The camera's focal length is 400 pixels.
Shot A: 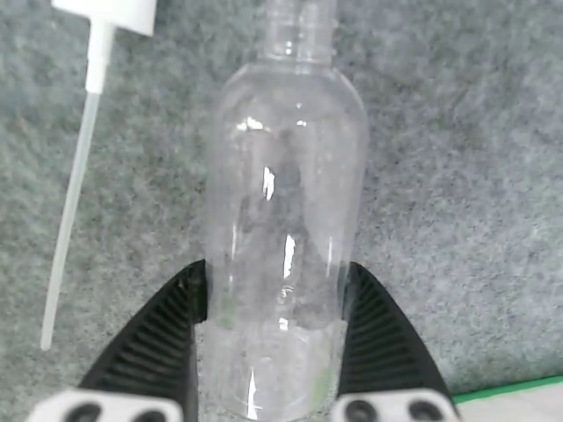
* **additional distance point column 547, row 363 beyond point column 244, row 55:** 6.4 cm
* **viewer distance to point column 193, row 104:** 12.8 cm
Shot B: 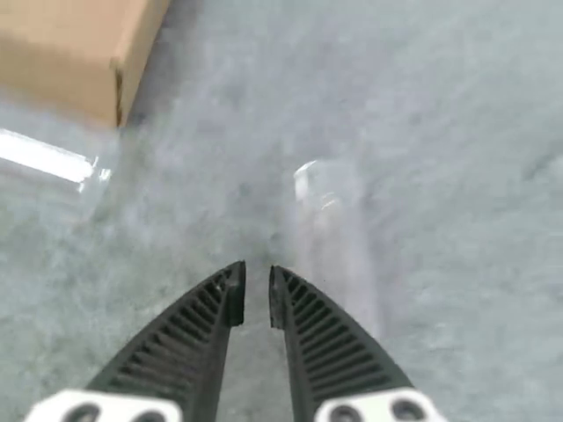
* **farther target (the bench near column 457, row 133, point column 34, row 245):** the bench near column 457, row 133
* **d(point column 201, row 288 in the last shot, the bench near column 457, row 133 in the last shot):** 21.5 cm
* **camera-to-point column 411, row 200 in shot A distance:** 15.1 cm
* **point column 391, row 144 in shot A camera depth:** 14.2 cm
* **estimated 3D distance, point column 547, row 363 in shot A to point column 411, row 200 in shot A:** 11.6 cm
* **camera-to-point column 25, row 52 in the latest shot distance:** 15.3 cm
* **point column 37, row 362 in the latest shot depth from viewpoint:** 15.7 cm
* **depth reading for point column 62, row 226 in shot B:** 17.3 cm
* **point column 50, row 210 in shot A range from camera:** 13.2 cm
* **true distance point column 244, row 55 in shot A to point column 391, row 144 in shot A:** 5.9 cm
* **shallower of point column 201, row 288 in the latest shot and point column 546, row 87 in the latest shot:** point column 201, row 288 in the latest shot
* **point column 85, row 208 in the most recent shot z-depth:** 17.7 cm
